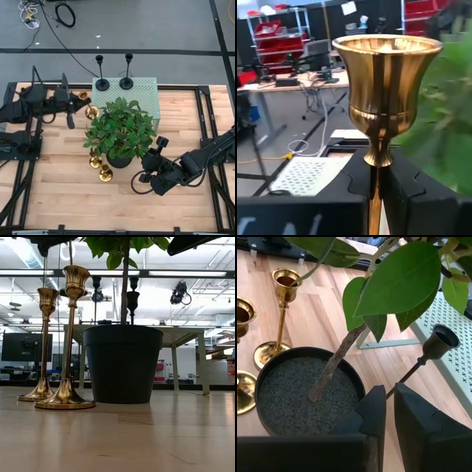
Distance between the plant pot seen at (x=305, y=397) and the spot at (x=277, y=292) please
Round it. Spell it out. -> Five inches.
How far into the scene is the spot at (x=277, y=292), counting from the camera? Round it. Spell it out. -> Ten inches.
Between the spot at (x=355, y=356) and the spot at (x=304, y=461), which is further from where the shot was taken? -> The spot at (x=355, y=356).
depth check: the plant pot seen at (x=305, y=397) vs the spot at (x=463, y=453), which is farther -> The plant pot seen at (x=305, y=397).
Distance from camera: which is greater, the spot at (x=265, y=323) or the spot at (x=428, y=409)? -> The spot at (x=265, y=323).
